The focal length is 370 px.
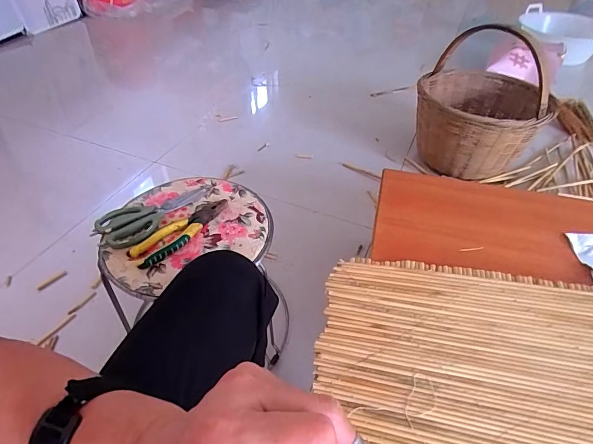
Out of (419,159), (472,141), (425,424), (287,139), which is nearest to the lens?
(425,424)

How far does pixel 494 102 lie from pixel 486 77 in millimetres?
99

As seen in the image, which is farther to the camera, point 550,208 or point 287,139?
point 287,139

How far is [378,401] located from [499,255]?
392 mm

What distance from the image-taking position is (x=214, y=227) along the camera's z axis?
26.23 inches

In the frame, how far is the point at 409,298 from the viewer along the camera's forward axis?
24.55 inches

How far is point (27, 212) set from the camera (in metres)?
2.060

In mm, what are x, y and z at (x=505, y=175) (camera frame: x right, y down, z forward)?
(713, -158, 1281)

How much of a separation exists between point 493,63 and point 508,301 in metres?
1.604

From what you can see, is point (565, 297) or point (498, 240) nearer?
point (565, 297)

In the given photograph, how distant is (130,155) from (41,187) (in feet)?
3.014

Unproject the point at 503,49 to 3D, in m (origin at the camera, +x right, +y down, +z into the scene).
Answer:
(0.955, -0.796, 1.725)

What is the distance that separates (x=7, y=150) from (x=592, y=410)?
8.008 ft

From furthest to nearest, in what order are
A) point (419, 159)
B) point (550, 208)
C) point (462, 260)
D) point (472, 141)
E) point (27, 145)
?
point (27, 145), point (419, 159), point (472, 141), point (550, 208), point (462, 260)

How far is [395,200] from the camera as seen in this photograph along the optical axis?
2.740 feet

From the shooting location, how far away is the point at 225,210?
2.258 ft

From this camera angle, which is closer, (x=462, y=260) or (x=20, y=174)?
(x=462, y=260)

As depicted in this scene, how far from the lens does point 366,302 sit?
2.047 ft

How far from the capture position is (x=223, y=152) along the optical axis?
1.580 m

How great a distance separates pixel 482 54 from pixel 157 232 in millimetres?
1816

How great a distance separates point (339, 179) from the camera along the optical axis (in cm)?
133.3

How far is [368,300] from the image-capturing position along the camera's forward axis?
2.052 ft

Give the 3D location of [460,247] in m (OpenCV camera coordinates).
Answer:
(0.323, 0.051, 0.735)
